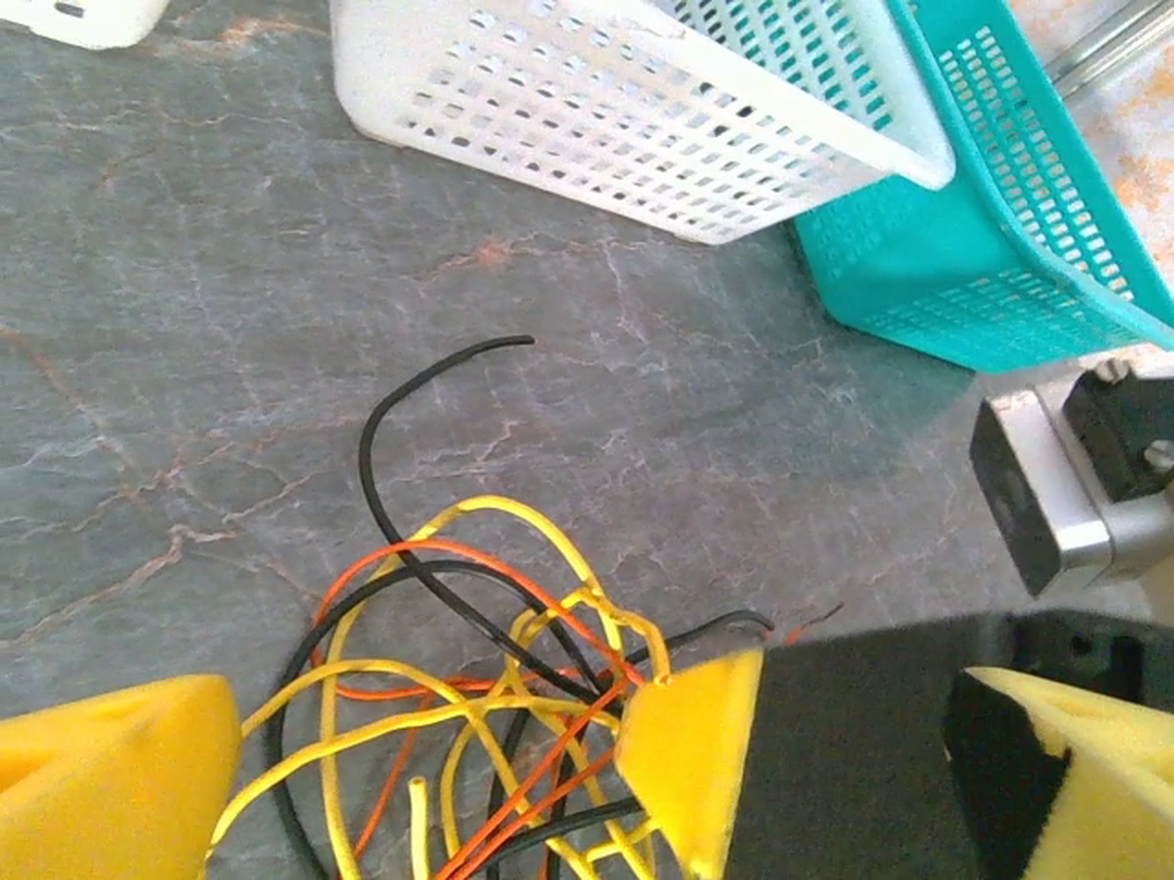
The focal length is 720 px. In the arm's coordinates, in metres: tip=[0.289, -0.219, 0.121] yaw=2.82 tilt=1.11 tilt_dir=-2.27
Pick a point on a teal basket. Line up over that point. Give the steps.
Teal basket: at (1017, 266)
Spot straight below the gripper: (336, 772)
Gap right in the image ≈ 0.229 m
Gap up in the image ≈ 0.203 m
Image right, in the arm's axes = (cos(yaw), sin(yaw)) = (cos(2.82), sin(2.82)) = (-0.949, 0.316)
Image up, in the arm's axes = (-sin(yaw), cos(yaw)) = (-0.316, -0.949)
Move = gap right × image right + gap up × image up = 0.229 × (-0.949, 0.316) + 0.203 × (-0.316, -0.949) = (-0.281, -0.120) m
Target = tip + move = (0.289, -0.219) + (-0.281, -0.120) = (0.008, -0.339) m
Distance to move = √((-0.281)² + (-0.120)²) = 0.306 m
Lined up before moving (within 0.02 m)? 0.306 ≥ 0.02, so no
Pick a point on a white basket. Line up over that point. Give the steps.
White basket: at (597, 101)
Spot straight below the gripper: (336, 772)
Gap right in the image ≈ 0.031 m
Gap up in the image ≈ 0.196 m
Image right, in the arm's axes = (cos(yaw), sin(yaw)) = (cos(2.82), sin(2.82)) = (-0.949, 0.316)
Image up, in the arm's axes = (-sin(yaw), cos(yaw)) = (-0.316, -0.949)
Move = gap right × image right + gap up × image up = 0.031 × (-0.949, 0.316) + 0.196 × (-0.316, -0.949) = (-0.091, -0.176) m
Target = tip + move = (0.289, -0.219) + (-0.091, -0.176) = (0.198, -0.395) m
Distance to move = √((-0.091)² + (-0.176)²) = 0.198 m
Lined up before moving (within 0.02 m)? 0.198 ≥ 0.02, so no
